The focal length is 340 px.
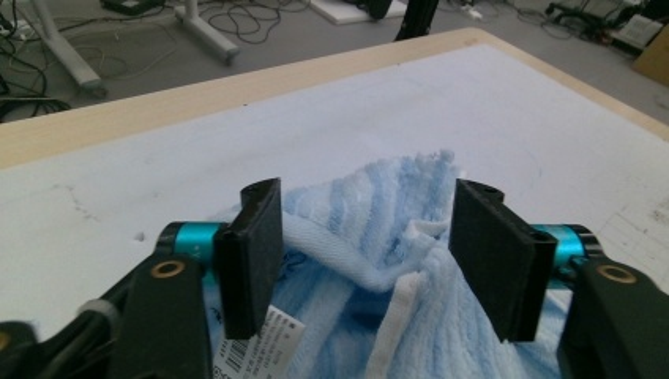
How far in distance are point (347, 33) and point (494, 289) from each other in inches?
84.12

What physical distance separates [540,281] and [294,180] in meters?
0.20

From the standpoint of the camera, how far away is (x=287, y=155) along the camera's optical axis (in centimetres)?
26.8

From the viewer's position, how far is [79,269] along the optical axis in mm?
180

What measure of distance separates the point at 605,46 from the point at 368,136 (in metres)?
3.29

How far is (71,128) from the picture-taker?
262mm

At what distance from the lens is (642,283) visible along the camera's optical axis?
62 mm

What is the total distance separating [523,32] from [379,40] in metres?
1.29

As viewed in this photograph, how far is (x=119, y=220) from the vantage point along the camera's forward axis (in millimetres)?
204

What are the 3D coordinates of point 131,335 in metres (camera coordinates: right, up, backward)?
(-0.030, -0.021, -0.050)

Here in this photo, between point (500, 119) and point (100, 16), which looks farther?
point (100, 16)

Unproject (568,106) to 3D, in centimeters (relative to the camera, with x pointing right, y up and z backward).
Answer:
(28.3, 10.0, -41.1)

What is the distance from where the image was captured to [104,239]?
0.19m

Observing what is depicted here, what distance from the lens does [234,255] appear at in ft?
0.23

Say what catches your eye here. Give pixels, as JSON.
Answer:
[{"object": "barcode", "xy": [237, 354]}]

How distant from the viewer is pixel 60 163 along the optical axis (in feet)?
0.74

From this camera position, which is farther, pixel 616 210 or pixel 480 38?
pixel 480 38

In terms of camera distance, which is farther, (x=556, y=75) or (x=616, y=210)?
(x=556, y=75)
